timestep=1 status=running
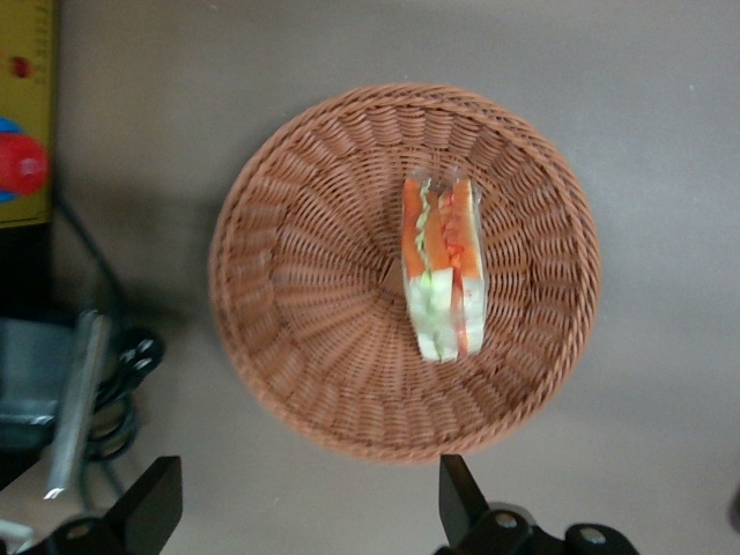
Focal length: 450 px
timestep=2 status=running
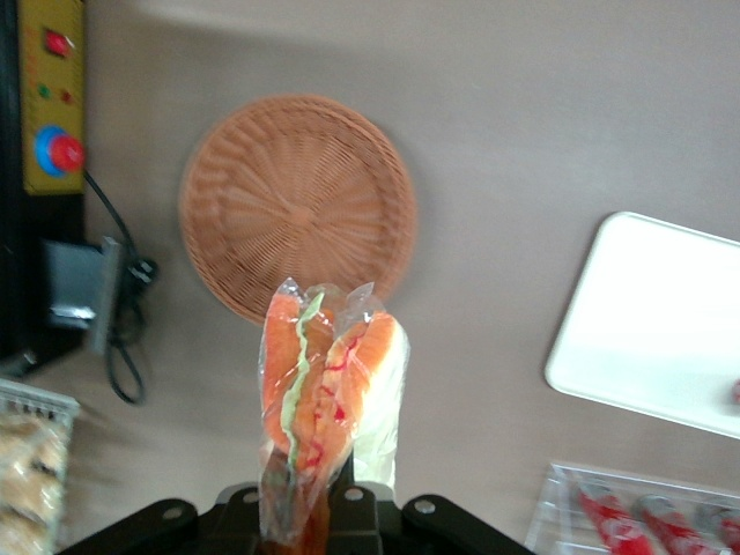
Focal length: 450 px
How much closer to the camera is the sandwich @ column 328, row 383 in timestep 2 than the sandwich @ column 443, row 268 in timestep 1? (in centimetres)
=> 10.0 cm
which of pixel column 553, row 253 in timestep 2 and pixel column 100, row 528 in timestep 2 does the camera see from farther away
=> Pixel column 100, row 528 in timestep 2
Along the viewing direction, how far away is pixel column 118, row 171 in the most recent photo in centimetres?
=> 60.5 cm
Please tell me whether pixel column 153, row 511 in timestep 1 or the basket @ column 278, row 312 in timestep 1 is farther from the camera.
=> The basket @ column 278, row 312 in timestep 1
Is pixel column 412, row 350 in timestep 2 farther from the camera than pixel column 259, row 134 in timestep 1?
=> Yes
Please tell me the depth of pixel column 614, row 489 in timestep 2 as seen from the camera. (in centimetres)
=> 67.7 cm
